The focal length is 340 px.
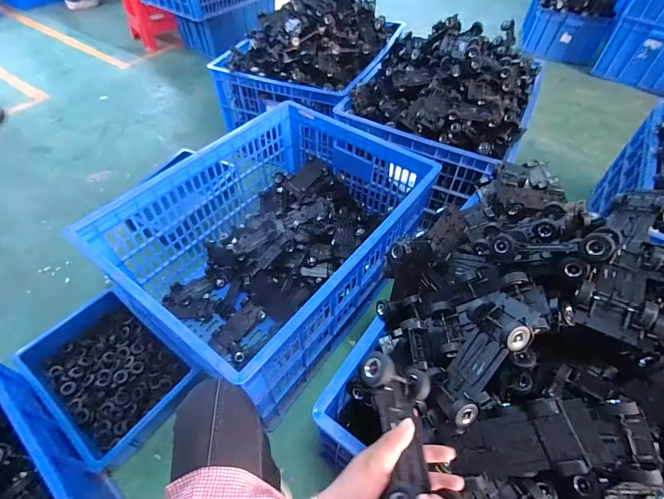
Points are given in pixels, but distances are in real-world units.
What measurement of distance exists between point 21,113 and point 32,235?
3.399 ft

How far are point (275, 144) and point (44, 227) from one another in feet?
3.248

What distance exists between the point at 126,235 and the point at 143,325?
0.996ft

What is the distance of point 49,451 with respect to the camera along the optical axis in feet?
2.328

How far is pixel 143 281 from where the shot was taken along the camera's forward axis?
3.488ft

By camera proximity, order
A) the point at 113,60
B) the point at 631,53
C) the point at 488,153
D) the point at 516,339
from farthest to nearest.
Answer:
the point at 113,60
the point at 631,53
the point at 488,153
the point at 516,339

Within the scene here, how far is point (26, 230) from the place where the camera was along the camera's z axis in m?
1.342

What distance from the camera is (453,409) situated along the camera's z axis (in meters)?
0.473

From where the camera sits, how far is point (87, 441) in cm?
86.0

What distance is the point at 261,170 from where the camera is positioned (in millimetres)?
1272

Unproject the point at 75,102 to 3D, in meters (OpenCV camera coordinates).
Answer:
(-1.440, -0.823, 1.916)

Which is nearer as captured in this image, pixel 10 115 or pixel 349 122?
pixel 349 122

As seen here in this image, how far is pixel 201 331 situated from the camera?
3.608 feet

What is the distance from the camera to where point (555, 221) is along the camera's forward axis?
61.9 centimetres

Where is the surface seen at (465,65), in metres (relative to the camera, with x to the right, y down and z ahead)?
(0.438, -0.605, 1.121)

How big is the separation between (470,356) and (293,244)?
66.7cm

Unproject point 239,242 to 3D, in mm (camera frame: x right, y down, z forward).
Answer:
(-313, -23, 1155)

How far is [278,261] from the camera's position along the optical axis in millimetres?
1084

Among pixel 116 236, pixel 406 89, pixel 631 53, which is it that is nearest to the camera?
pixel 116 236

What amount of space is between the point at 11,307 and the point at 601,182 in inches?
88.98

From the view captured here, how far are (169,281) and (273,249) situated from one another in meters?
0.374

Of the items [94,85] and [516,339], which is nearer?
[516,339]

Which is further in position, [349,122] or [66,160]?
[66,160]
